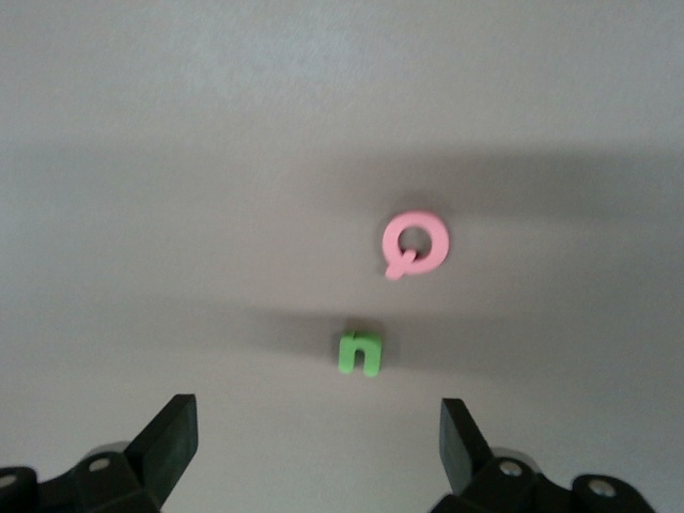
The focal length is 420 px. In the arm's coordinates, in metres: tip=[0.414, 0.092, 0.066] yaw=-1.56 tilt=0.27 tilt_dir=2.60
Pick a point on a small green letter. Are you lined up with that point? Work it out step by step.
Small green letter: at (367, 342)
Where the gripper would land: (345, 330)
Gap right in the image ≈ 0.012 m
Gap up in the image ≈ -0.004 m
Image right, in the arm's axes = (cos(yaw), sin(yaw)) = (cos(-1.56), sin(-1.56)) = (0.011, -1.000)
Image up, in the arm's axes = (-sin(yaw), cos(yaw)) = (1.000, 0.011)
Move = gap right * image right + gap up * image up = 0.012 * (0.011, -1.000) + (-0.004) * (1.000, 0.011) = (-0.004, -0.012) m
Goal = tip + move = (0.414, 0.092) + (-0.004, -0.012) = (0.410, 0.080) m
Length of the move = sqrt((-0.004)^2 + (-0.012)^2) = 0.013 m
Lined up (within 0.02 m)? 0.013 < 0.02, so yes
